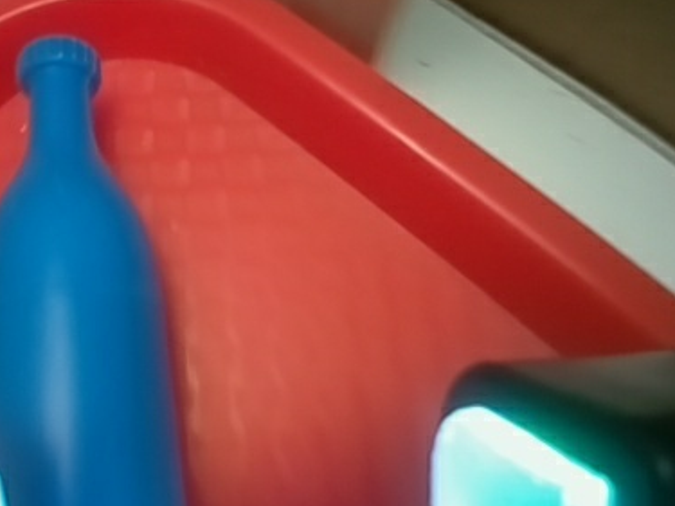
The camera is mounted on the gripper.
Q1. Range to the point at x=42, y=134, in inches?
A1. 4.0 in

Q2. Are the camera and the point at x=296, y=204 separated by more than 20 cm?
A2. no

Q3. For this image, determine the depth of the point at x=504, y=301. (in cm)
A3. 13.0 cm

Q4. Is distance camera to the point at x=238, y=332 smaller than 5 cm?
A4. no

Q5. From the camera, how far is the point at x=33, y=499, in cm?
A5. 8.0 cm

